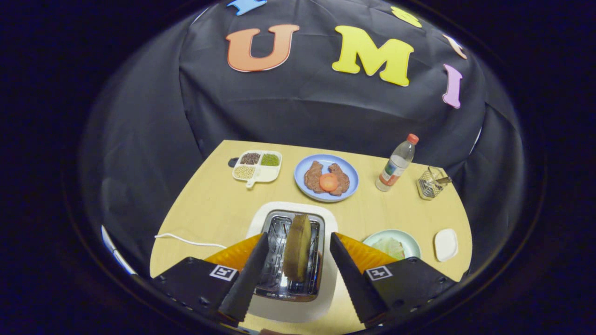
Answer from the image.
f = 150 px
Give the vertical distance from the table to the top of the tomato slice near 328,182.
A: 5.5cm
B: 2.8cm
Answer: B
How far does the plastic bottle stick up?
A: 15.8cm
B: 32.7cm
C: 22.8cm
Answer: C
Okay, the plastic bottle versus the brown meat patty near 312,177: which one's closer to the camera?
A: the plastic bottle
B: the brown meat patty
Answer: A
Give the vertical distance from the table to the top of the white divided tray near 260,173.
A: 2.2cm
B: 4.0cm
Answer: A
